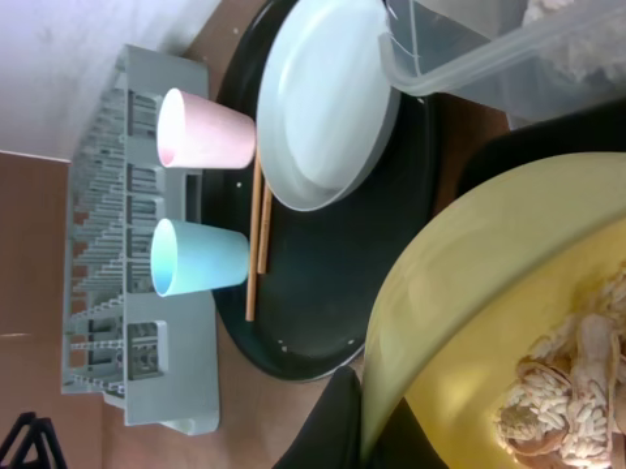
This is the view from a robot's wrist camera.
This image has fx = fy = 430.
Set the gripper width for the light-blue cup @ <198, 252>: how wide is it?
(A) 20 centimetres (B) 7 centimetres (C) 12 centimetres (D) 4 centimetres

(B)

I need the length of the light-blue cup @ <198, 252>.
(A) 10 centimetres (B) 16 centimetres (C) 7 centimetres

(A)

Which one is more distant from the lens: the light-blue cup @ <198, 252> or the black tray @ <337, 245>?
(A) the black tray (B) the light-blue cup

(B)

